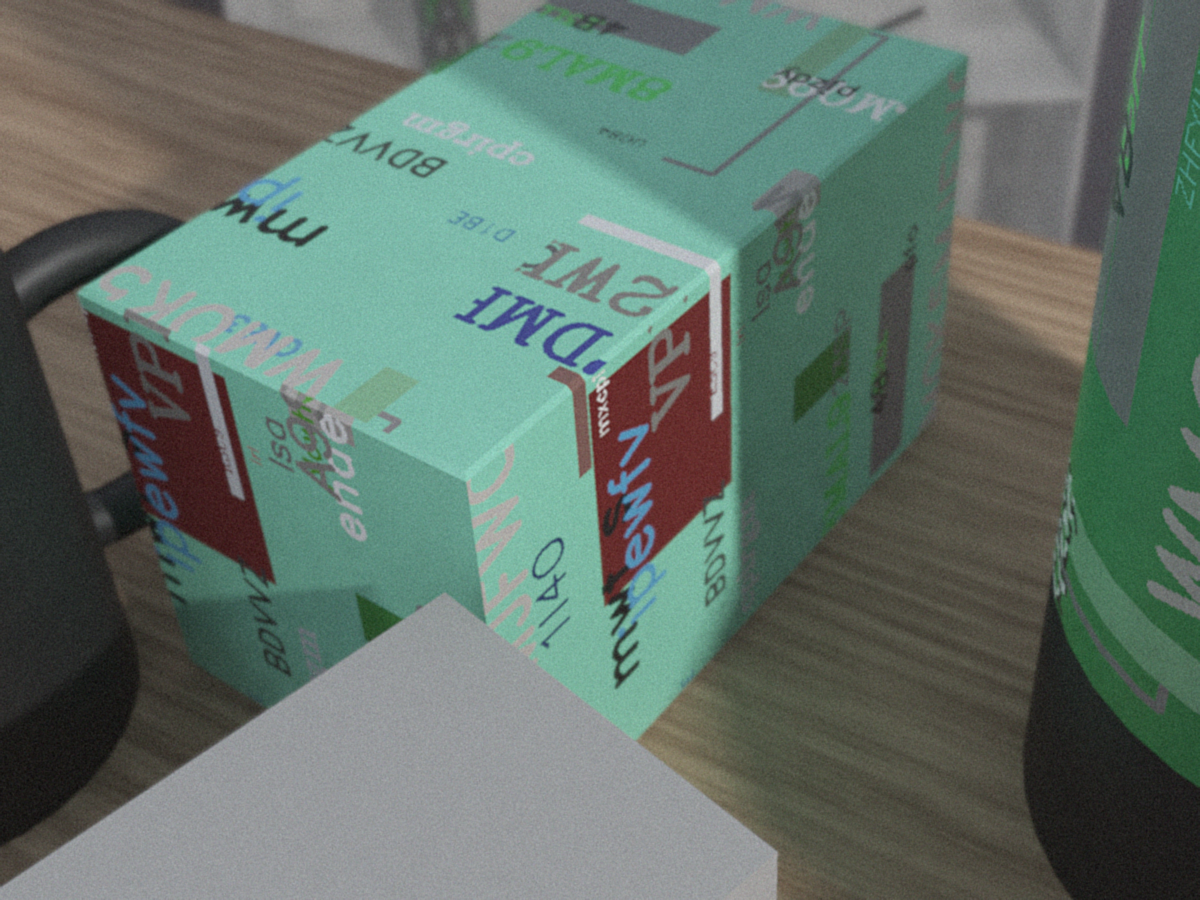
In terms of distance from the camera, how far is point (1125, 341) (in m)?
0.186

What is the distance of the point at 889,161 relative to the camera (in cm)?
25.9

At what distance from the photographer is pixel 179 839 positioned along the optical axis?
0.180 metres

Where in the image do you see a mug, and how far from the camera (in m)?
[59,540], 0.243 m

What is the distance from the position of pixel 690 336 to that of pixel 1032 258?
15.2 cm

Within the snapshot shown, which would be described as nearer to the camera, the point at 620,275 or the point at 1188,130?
the point at 1188,130

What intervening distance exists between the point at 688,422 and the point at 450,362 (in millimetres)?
40

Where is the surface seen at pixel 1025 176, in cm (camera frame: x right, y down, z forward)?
(39.1, -25.1, 155.2)

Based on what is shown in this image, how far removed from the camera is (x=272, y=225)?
240 mm

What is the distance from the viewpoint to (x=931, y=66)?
26.5 cm

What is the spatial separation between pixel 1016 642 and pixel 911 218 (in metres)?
0.071

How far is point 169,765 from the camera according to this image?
26.3 cm

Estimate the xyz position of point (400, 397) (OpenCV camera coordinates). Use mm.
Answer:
(-25, -6, 208)

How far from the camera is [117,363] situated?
23.5 cm

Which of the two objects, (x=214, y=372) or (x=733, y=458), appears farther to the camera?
(x=733, y=458)

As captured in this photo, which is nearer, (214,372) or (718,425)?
(214,372)

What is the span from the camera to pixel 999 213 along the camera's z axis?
162.6 centimetres

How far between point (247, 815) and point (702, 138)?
123 mm
